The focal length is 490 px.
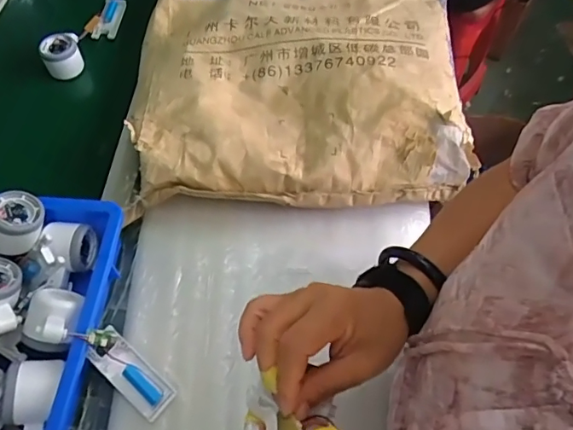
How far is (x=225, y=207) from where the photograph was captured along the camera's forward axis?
639mm

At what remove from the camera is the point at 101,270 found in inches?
21.84

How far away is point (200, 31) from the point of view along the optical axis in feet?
2.32

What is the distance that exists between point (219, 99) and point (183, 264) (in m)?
0.22

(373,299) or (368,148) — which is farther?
(368,148)

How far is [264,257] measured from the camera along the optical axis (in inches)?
24.36

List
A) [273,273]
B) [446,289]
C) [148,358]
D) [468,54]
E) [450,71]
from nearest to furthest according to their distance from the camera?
[446,289] → [148,358] → [273,273] → [450,71] → [468,54]

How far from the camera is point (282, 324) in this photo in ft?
1.08

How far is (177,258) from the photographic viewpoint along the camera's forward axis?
617 millimetres

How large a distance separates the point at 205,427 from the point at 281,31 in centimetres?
51.2

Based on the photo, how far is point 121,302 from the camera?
592mm

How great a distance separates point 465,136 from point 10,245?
22.31 inches

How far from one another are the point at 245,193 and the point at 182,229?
0.309ft

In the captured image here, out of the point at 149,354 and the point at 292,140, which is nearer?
the point at 149,354

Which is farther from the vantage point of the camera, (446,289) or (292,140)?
(292,140)

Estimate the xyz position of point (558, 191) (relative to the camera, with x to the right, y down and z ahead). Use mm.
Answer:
(146, -13, 271)

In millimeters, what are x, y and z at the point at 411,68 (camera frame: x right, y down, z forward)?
(168, -198, 658)

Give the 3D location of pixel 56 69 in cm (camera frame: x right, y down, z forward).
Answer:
(-37.2, -23.5, 76.0)

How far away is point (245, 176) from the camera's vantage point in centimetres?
61.1

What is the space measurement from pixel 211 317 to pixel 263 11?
1.467ft

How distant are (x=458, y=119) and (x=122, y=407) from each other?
20.45 inches

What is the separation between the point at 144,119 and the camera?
637mm

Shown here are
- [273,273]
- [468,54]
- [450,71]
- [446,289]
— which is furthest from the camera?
[468,54]
